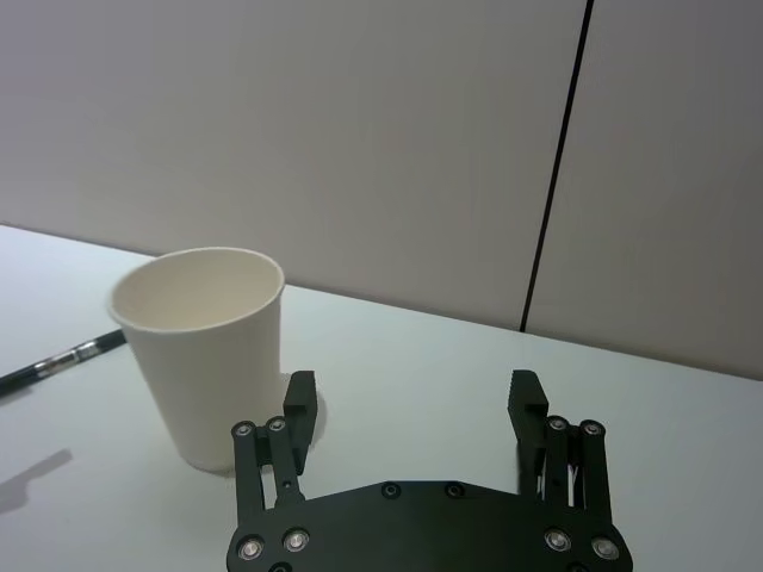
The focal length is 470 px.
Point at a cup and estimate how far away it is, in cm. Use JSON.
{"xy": [197, 312], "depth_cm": 28.9}
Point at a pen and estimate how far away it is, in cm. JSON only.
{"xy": [84, 352], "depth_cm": 35.9}
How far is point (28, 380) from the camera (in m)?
0.334
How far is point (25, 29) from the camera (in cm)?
42.8
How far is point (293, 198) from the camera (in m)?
0.426
